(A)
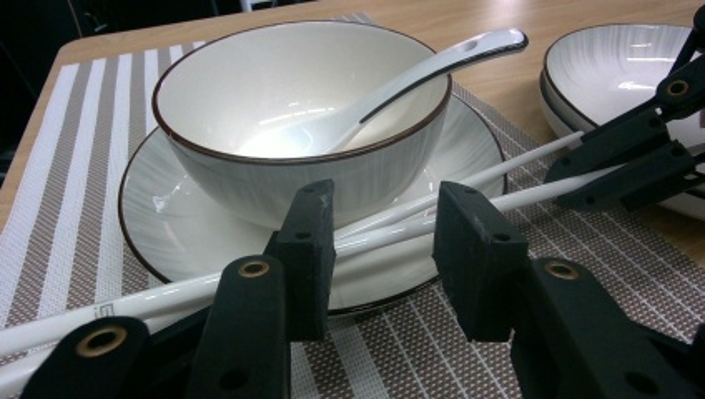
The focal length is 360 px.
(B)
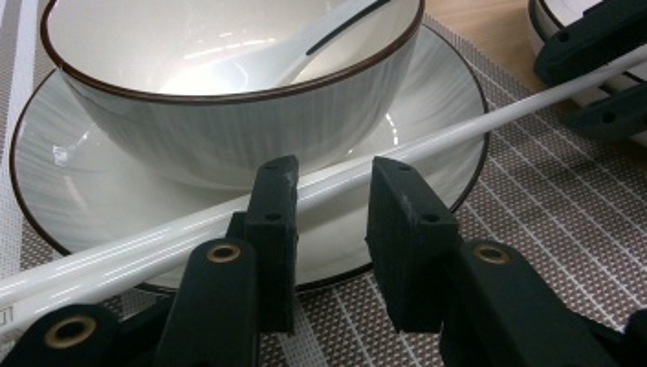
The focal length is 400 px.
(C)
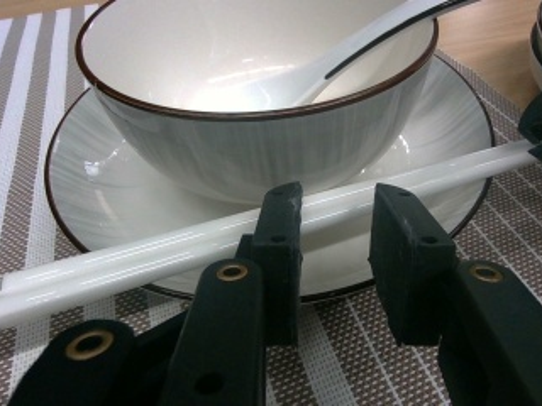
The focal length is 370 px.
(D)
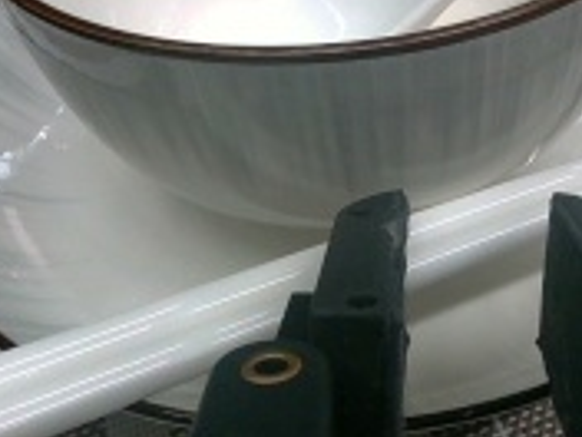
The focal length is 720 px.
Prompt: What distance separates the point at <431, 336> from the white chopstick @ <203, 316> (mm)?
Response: About 48 mm apart.

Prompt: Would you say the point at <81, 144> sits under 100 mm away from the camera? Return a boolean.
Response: False

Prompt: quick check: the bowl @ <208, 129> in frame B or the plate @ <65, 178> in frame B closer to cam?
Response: Looks like the bowl.

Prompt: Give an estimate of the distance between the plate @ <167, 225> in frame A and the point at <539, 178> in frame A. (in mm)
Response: It comes to 195 mm.

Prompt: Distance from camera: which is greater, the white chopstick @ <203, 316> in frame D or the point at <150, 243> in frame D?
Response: It would be the point at <150, 243> in frame D.

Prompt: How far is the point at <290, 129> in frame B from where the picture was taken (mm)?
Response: Estimated at 97 mm.

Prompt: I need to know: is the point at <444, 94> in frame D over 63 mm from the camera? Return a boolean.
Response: True

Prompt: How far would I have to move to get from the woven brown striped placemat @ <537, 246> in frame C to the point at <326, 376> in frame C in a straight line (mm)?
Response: That's roughly 98 mm.

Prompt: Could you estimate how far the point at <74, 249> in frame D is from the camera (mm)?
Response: The depth is 155 mm.

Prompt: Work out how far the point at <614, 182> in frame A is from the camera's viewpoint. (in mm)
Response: Somewhere near 121 mm.

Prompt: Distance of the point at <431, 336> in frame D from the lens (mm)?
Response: 129 mm or so.

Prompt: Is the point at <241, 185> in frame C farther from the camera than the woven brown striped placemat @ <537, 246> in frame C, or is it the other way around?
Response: Probably the woven brown striped placemat @ <537, 246> in frame C.

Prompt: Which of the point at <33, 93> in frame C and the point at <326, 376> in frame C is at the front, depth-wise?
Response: That would be the point at <326, 376> in frame C.

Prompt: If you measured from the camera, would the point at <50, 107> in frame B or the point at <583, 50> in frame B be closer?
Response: The point at <583, 50> in frame B is the nearer one.

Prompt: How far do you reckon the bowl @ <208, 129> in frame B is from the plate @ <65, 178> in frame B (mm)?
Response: Estimated: 85 mm.

